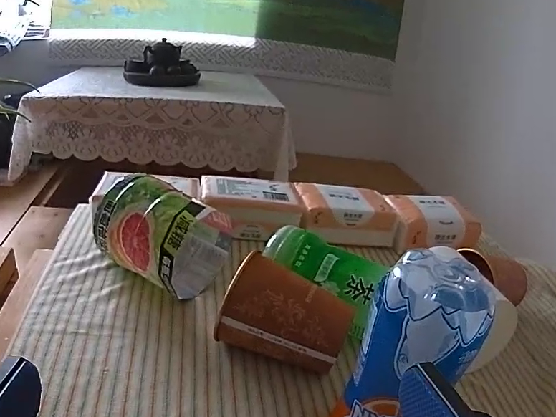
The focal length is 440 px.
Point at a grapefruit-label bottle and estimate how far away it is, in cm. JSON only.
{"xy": [158, 245], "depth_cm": 34.1}
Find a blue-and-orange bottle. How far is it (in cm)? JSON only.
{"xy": [413, 352], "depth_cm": 19.4}
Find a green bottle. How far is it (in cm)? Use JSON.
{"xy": [327, 274], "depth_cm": 33.4}
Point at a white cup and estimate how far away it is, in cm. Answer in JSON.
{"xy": [502, 327], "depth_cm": 29.2}
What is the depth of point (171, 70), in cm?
126.8
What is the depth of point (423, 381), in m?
0.098
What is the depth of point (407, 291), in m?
0.198
